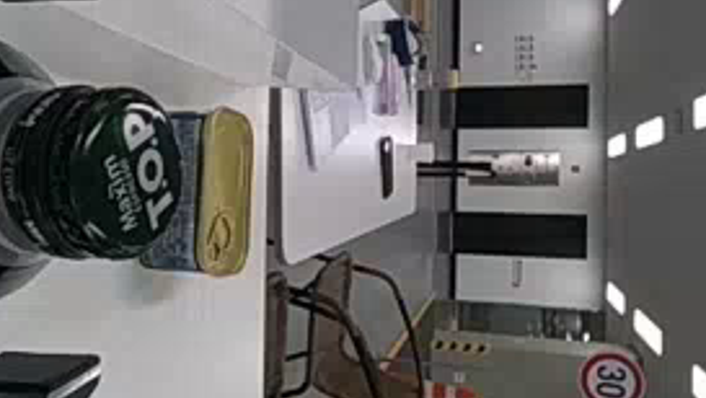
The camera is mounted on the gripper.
Need depth of the surface at (552, 161) from the camera.
Answer:
7.42 m
Find a black cap. Give the pixel, then the depth in m.
Answer:
(99, 169), 0.12 m
